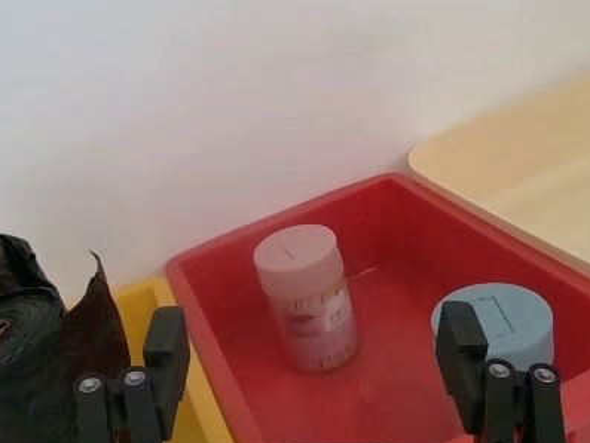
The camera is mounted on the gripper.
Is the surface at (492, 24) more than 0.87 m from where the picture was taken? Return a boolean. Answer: false
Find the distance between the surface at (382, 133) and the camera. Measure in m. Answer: 0.453 m
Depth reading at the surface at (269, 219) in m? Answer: 0.422 m
